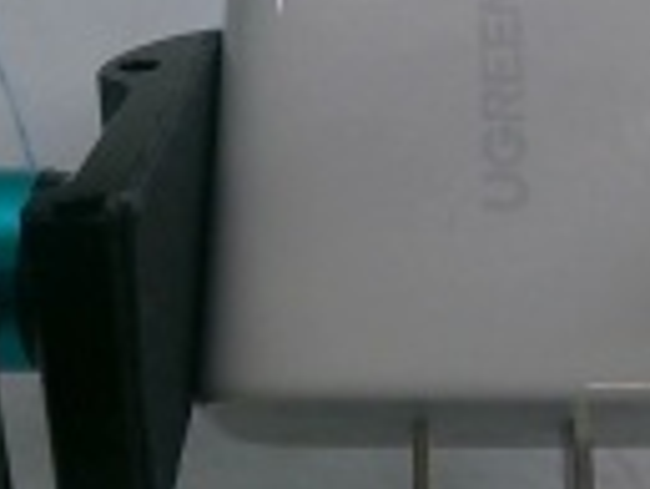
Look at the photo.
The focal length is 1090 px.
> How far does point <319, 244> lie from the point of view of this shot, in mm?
The camera is 91 millimetres from point <319, 244>.
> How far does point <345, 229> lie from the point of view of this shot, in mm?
The camera is 91 millimetres from point <345, 229>.
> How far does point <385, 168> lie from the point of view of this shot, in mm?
The camera is 92 millimetres from point <385, 168>.
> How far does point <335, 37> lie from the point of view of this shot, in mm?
The camera is 96 millimetres from point <335, 37>.
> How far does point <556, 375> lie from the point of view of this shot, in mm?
The camera is 87 millimetres from point <556, 375>.
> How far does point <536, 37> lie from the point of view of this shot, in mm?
The camera is 94 millimetres from point <536, 37>.
